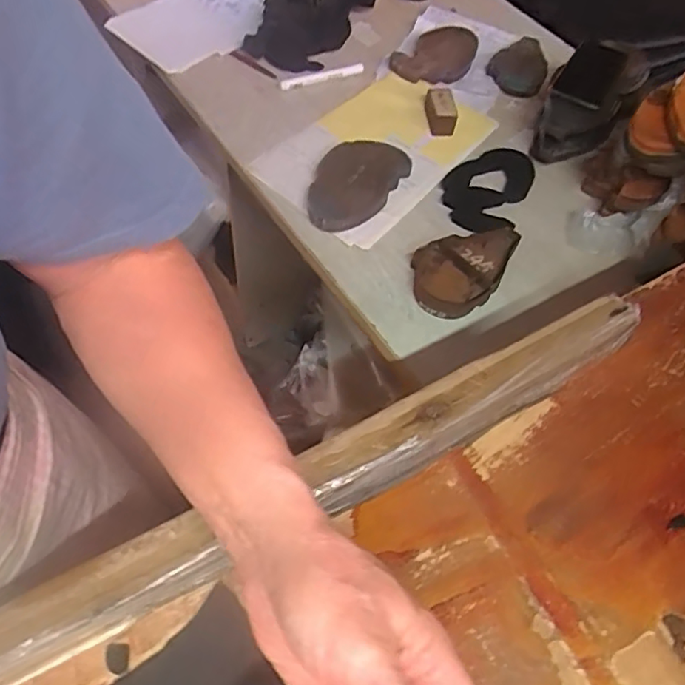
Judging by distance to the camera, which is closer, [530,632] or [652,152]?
[530,632]

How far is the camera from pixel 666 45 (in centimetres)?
126.1

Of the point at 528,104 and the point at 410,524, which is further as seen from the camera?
the point at 528,104

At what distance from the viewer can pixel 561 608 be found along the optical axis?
0.341 meters

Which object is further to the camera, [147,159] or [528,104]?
[528,104]

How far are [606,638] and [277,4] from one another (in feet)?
3.129

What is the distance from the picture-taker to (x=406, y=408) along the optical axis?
38.5 cm

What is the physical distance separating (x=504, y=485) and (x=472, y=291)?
0.350 metres

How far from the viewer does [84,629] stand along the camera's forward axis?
30.7cm

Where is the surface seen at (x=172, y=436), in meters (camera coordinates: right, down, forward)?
(-0.091, 0.050, 0.307)

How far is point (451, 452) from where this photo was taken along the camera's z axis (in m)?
0.392

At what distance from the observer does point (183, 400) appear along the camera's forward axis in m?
0.308

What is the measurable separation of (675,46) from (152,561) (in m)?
1.450

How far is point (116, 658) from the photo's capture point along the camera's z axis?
31.6 cm

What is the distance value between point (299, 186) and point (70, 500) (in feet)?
1.650

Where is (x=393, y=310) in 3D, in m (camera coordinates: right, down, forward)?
(0.063, -0.039, 0.700)

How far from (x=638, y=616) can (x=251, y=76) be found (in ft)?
2.928

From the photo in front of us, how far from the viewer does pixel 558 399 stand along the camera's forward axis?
42.2 centimetres

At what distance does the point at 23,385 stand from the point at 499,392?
0.340m

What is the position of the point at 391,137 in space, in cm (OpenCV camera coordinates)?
(7.1, -29.6, 82.9)

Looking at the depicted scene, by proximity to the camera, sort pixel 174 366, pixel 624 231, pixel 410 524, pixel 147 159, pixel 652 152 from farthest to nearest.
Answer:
1. pixel 624 231
2. pixel 652 152
3. pixel 410 524
4. pixel 174 366
5. pixel 147 159

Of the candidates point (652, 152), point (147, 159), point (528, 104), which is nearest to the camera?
point (147, 159)

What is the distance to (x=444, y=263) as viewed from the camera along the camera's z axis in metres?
0.712
